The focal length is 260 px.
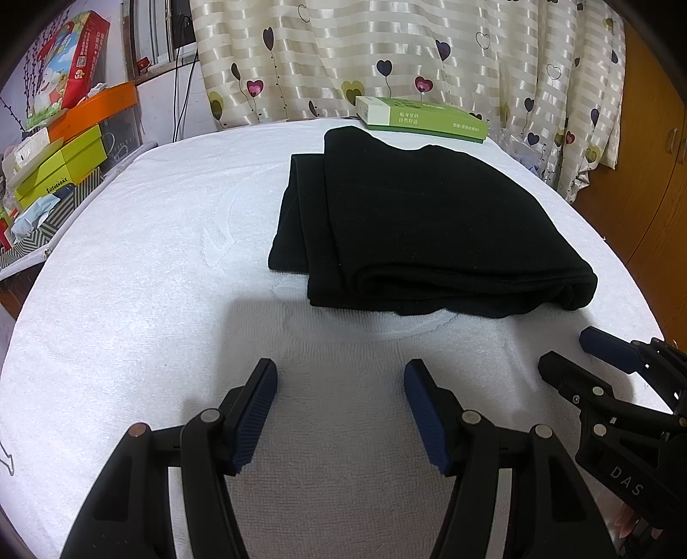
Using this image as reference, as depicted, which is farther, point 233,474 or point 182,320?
point 182,320

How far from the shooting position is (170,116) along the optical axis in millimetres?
487

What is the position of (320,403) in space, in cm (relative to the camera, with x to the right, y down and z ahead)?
(-0.8, 4.8, 11.2)

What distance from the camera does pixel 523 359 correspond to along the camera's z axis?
0.407 feet

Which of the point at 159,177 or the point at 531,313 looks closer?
the point at 531,313

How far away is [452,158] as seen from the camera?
0.740 feet

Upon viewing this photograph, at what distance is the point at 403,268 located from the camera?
0.109m

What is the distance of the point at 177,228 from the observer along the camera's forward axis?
0.196m

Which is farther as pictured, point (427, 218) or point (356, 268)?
point (427, 218)

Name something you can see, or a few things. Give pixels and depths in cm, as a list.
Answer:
- white terry-towel-covered worktop (129, 279): 15.7 cm

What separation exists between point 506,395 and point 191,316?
181 millimetres

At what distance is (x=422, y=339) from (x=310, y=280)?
0.066 metres

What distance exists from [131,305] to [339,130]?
23.2 cm

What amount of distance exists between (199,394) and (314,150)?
1.005ft

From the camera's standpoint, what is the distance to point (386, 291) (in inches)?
4.65

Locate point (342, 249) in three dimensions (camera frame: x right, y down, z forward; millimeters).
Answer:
(2, -22, 120)

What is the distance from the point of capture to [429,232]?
12.7 cm

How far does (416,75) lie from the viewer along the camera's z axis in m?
0.462
